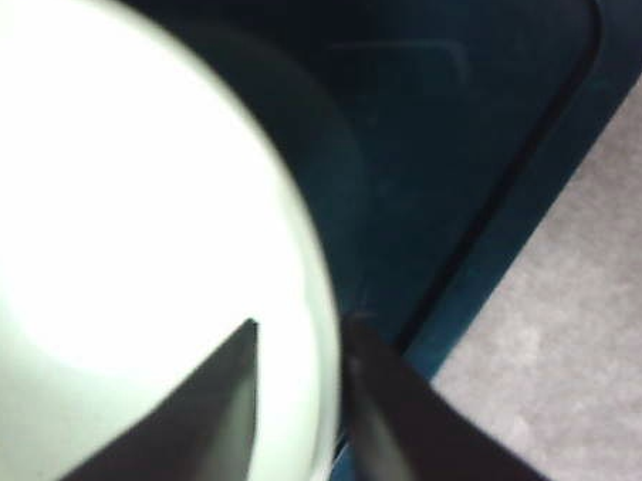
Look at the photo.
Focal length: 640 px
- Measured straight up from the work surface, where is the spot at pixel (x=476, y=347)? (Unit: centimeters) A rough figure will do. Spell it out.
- zero centimetres
